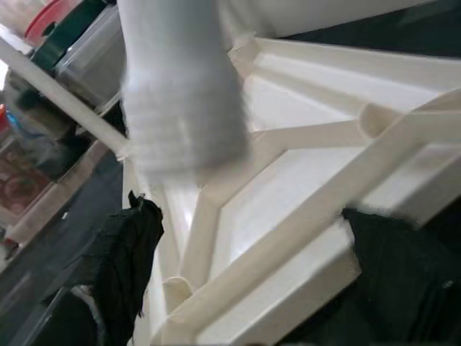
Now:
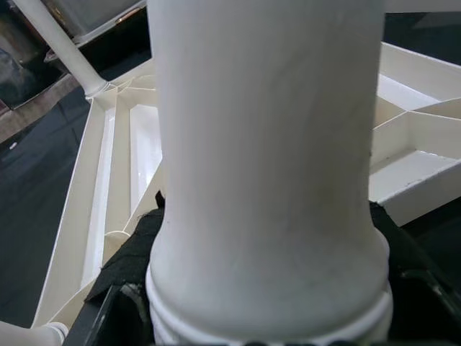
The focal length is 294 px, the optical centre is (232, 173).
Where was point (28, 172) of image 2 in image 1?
[82, 238]
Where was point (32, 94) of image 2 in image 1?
[70, 165]
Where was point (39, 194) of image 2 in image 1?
hidden
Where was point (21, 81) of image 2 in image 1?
[60, 155]
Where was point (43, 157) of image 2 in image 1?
[92, 221]
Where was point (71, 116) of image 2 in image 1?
[108, 178]
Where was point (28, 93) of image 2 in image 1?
[67, 164]
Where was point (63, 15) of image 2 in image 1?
[84, 92]
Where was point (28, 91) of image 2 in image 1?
[67, 163]
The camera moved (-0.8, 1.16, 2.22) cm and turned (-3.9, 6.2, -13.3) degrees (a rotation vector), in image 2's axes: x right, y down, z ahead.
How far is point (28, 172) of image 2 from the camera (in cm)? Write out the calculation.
Match in image 1: (82, 238)
Lens distortion: small
With the camera's turn undone = (82, 238) rotated by (3.9, -6.2, 13.3) degrees = (32, 179)
Parallax in y = 179 - 172 = 7 px, too small to triangulate
Depth by eye ~ 49.8 cm
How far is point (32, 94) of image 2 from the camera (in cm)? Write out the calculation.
Match in image 1: (70, 165)
Lens distortion: small
With the camera's turn undone = (70, 165) rotated by (3.9, -6.2, 13.3) degrees = (34, 100)
Parallax in y = 100 - 94 = 6 px, too small to triangulate
Depth by eye ~ 88.4 cm
